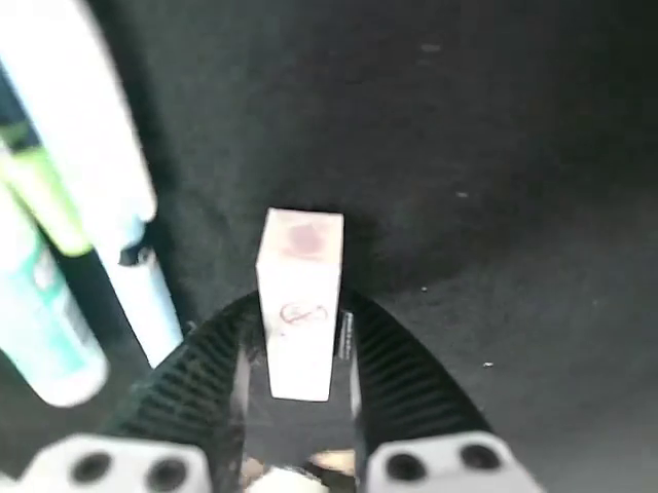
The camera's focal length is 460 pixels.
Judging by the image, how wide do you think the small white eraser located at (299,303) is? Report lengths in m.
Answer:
About 0.018 meters across.
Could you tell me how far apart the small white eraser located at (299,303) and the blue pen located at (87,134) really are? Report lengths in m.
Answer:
Close to 0.055 meters.
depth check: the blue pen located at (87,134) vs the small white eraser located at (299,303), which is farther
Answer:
My answer is the small white eraser.
